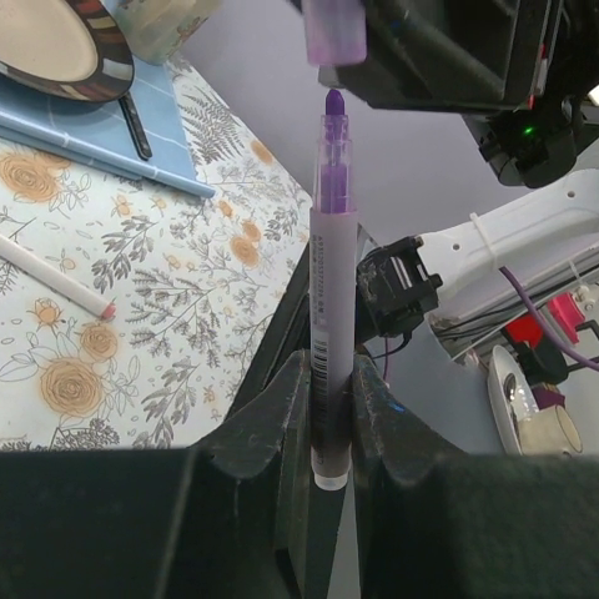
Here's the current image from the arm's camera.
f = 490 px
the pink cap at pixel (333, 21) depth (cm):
9.2
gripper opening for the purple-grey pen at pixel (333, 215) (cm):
1.1
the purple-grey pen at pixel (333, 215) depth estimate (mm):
112
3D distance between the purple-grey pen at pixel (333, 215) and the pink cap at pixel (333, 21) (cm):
3.9
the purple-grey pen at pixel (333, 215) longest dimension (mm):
103
